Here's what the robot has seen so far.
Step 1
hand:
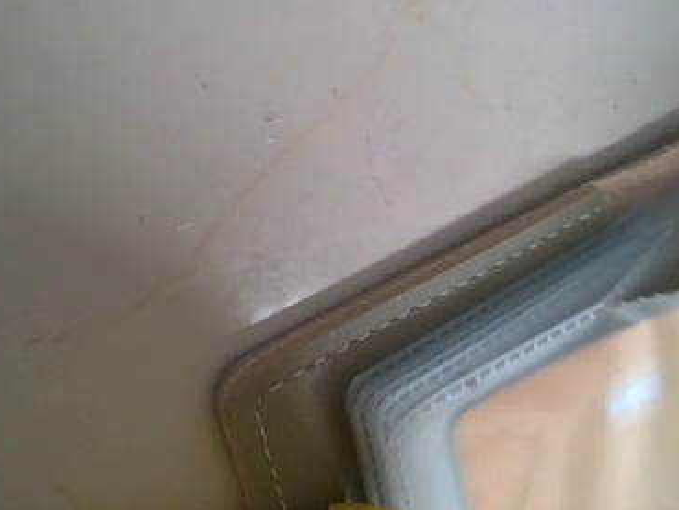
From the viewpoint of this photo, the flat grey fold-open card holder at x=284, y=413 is 7.8 cm away.
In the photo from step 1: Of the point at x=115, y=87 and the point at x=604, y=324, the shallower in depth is the point at x=115, y=87.
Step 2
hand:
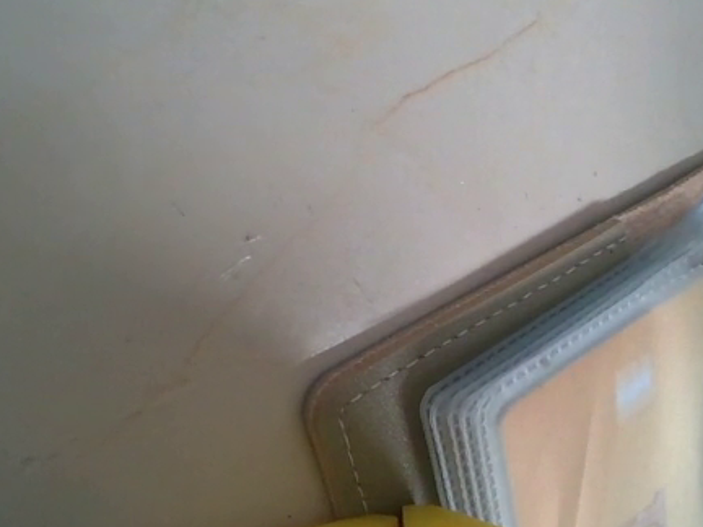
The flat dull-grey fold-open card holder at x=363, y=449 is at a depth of 7.8 cm.
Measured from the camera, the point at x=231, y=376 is 6.8 cm away.
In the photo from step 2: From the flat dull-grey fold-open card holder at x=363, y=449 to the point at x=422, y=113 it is 4.1 cm.
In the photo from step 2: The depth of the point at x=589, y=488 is 9.5 cm.
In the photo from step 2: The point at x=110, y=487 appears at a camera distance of 6.3 cm.
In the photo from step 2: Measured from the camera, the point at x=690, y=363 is 10.4 cm away.
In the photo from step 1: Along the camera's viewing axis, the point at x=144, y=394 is 6.8 cm out.
